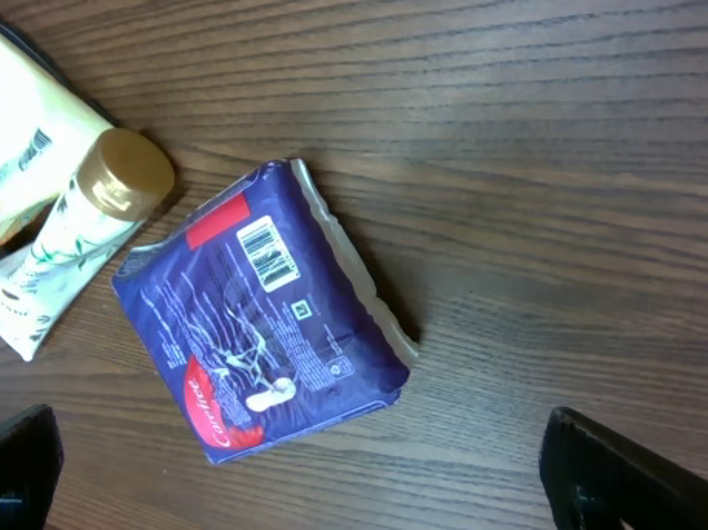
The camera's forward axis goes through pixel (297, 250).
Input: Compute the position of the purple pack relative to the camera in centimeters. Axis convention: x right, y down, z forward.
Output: (-1.0, 4.3, 24.0)
